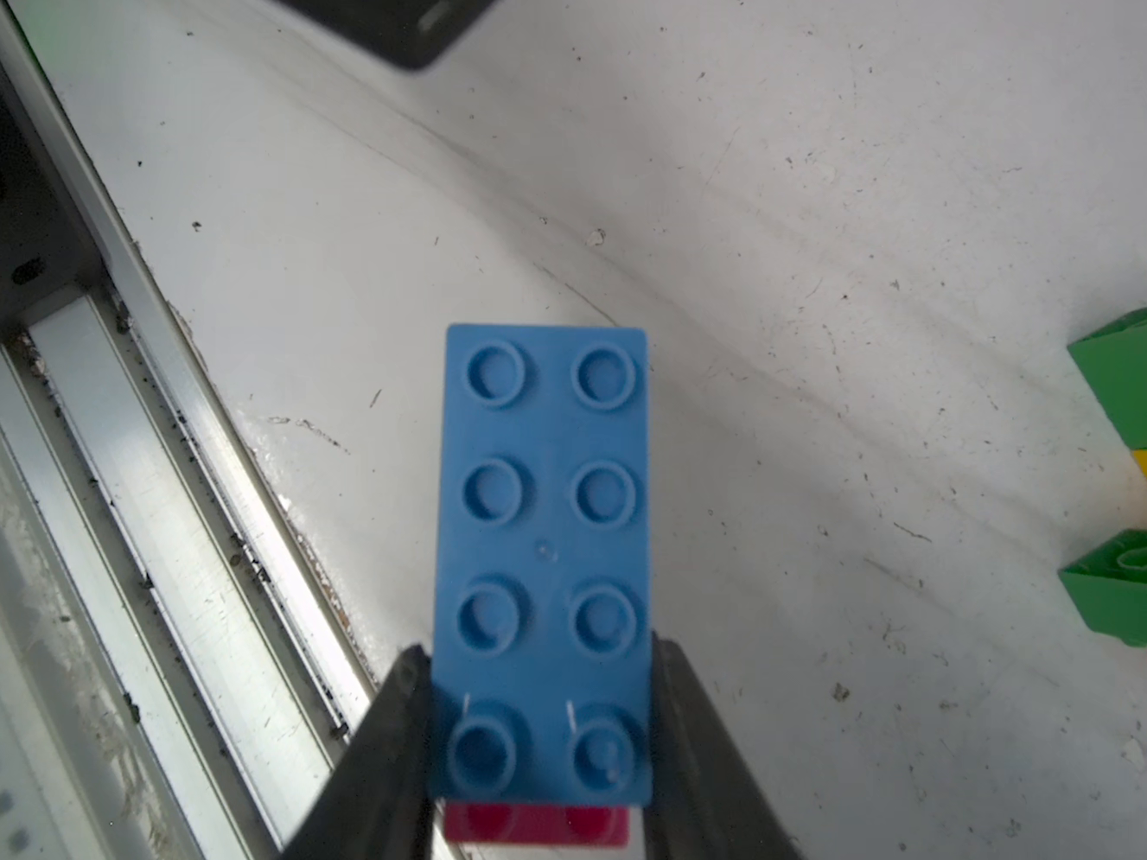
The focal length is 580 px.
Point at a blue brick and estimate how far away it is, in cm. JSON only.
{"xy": [541, 554], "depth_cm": 8.6}
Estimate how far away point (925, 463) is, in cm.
20.2
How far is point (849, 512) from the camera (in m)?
0.196
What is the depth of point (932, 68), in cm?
23.8
